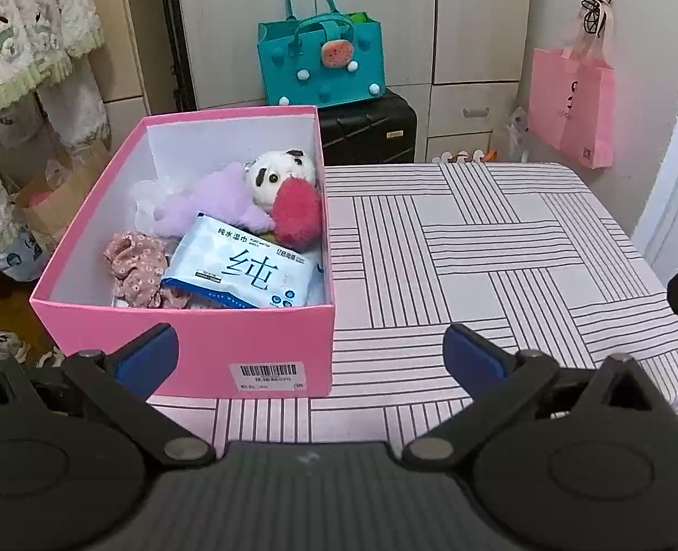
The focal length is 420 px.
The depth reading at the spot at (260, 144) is 0.452 metres.
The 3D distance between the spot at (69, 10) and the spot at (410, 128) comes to 0.930 metres.
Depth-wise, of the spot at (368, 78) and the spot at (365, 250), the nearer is the spot at (365, 250).
